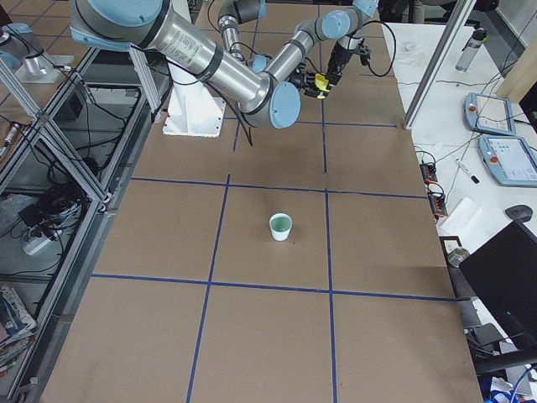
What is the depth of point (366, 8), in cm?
98.0
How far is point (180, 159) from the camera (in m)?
1.336
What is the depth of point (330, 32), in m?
0.966
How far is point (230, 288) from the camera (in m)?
1.010
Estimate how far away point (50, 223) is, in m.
1.949
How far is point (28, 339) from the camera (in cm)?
155.5
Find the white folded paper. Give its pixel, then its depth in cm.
(463, 217), 126.6 cm
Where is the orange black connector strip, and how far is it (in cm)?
(437, 201), 127.9 cm
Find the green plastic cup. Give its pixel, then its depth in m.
(280, 223), 1.122 m
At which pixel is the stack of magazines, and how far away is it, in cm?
(18, 328), 151.3 cm
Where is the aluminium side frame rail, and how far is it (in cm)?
(54, 329), 172.9 cm
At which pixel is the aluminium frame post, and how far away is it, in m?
(460, 13), 1.017 m
